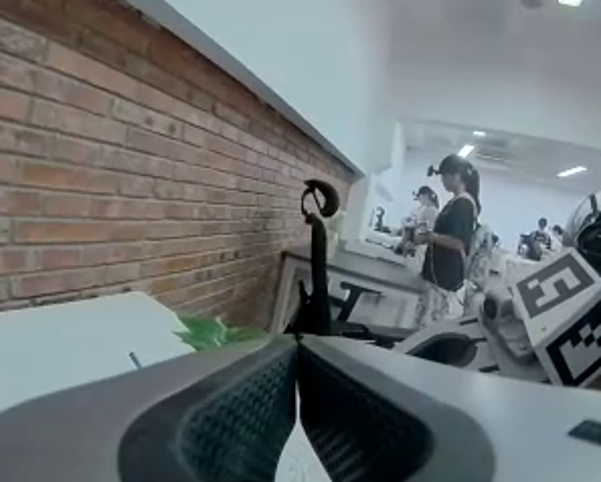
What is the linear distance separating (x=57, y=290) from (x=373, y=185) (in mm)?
2828

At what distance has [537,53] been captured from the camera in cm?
210.3

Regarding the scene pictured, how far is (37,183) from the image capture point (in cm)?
48.5

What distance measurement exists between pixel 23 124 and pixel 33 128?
23mm

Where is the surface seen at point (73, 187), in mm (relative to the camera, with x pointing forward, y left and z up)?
(564, 492, 99)

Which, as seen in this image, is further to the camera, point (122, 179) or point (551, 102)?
point (551, 102)

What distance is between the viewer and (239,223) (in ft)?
4.13

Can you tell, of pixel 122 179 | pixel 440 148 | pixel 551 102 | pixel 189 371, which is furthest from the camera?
pixel 440 148

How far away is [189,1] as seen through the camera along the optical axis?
0.52 m

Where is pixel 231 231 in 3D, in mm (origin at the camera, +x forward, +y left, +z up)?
(1215, 276, 32)

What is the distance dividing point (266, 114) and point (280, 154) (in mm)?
256

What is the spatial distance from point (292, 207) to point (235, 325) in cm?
71.2

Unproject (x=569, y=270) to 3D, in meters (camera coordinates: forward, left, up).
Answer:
(0.190, -0.200, -0.030)

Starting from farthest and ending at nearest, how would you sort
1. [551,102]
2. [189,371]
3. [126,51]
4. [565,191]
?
1. [565,191]
2. [551,102]
3. [126,51]
4. [189,371]

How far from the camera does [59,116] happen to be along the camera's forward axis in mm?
481

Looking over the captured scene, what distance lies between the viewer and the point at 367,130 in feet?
8.08

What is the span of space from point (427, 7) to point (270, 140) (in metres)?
2.22

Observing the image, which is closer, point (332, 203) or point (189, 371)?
point (189, 371)

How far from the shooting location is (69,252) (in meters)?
0.60

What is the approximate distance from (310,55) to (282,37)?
0.882 feet

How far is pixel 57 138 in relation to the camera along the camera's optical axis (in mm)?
495

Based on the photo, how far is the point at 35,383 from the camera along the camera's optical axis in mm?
362
